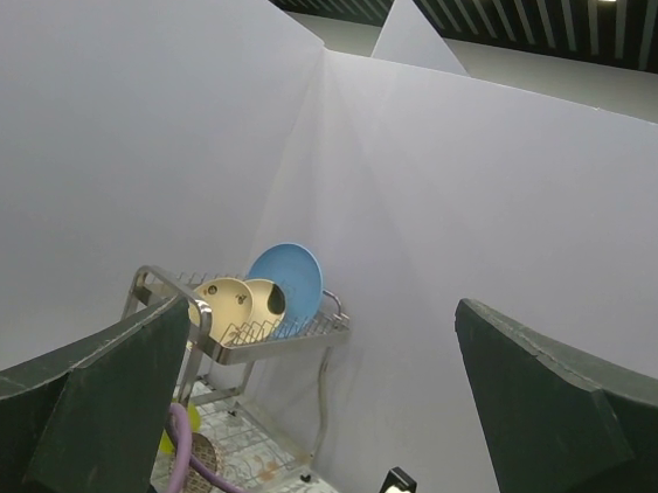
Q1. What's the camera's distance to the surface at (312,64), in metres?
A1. approx. 1.200 m

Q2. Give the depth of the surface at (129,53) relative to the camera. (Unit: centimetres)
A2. approx. 83.7 cm

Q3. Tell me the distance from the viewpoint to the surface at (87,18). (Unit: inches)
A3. approx. 30.1 in

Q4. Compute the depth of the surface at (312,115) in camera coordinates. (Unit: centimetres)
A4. approx. 119.4 cm

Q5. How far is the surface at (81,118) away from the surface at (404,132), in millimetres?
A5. approx. 658 mm

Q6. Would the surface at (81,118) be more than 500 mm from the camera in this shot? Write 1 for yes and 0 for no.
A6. 1

